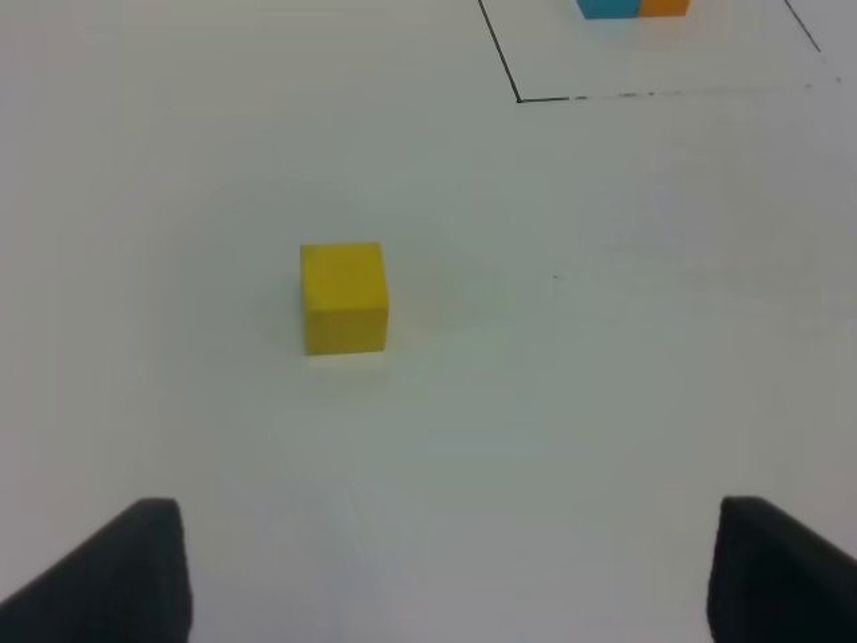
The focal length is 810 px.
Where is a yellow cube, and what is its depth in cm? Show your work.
Pixel: (346, 296)
Edge pixels: (343, 244), (346, 353)
Size in the image = √((346 − 343)² + (353 − 244)²) = 109 px
Real size ≈ 5.3 cm
Distance from the camera = focal length × real size ÷ size in the image = 810 × 5.3 ÷ 109 = 39.4 cm
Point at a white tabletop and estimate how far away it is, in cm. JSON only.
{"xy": [603, 402], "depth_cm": 39.6}
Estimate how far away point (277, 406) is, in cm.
38.2
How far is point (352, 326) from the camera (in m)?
0.385
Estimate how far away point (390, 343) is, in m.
0.406
